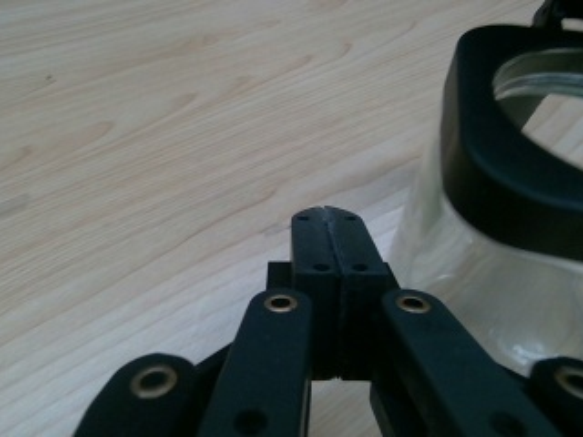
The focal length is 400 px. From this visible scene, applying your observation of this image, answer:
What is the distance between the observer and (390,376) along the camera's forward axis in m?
0.07

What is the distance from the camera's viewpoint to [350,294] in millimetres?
81

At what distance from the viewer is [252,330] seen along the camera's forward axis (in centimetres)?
6.6

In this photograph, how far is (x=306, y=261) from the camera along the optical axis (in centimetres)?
8.7

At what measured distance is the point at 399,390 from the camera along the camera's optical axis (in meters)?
0.07

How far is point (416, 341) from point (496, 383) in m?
0.01

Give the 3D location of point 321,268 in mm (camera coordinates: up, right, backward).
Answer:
(-11, 6, -85)

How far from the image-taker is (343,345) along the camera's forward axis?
0.274ft

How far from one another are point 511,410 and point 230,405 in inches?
1.39

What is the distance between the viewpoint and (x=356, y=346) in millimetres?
83

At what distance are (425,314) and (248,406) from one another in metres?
0.04

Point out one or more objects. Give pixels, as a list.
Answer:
- jar (554, 219)

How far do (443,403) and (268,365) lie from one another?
24 millimetres

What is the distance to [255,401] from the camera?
0.168 ft

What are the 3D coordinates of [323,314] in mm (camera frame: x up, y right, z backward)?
(-20, 7, -83)
